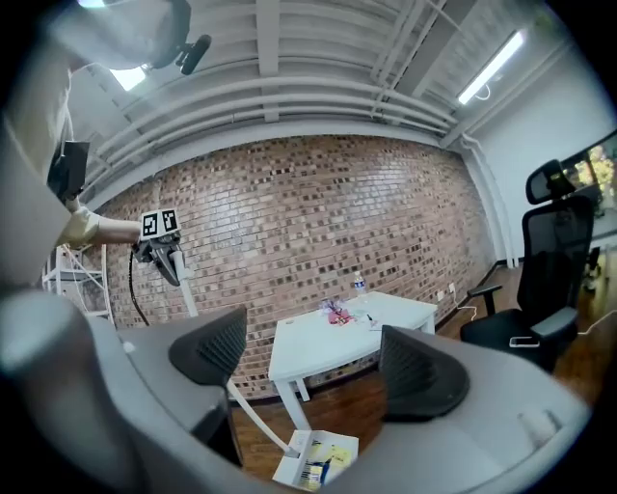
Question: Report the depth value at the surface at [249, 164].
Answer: around 117.2 cm

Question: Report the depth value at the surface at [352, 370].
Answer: around 97.5 cm

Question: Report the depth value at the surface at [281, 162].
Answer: around 121.5 cm

